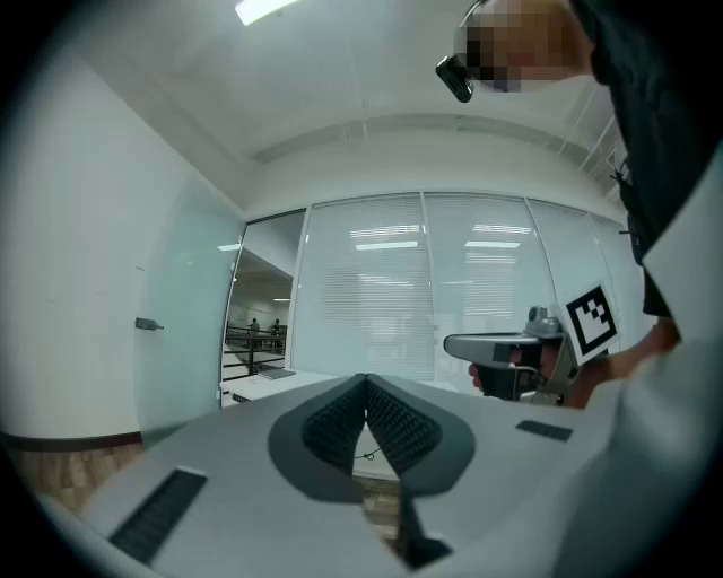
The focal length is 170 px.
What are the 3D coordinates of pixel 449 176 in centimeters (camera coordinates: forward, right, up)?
(131.2, 80.0, 105.0)

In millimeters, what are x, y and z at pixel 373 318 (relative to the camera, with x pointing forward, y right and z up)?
(1160, 73, -204)

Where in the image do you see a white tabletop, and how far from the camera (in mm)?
[272, 383], 798 mm

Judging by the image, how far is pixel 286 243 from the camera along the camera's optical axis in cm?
262.0

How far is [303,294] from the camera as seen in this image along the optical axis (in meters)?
1.333

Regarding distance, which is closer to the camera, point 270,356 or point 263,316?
point 270,356

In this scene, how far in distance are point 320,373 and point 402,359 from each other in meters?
0.594

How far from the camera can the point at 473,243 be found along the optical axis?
113.8 cm

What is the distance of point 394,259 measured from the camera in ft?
4.054

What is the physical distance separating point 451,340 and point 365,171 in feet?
5.948

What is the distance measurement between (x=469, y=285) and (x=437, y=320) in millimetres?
340

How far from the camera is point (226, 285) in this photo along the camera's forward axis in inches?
58.24

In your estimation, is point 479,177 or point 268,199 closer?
point 479,177

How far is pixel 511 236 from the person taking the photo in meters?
1.083

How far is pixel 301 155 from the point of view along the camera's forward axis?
1.803 metres

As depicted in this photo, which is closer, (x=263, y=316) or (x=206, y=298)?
(x=206, y=298)

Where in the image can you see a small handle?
(148, 324)

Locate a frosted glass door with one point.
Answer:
(186,316)

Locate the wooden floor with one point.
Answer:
(379, 496)

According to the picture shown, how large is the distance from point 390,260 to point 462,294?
0.566 m

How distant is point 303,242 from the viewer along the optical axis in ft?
4.809
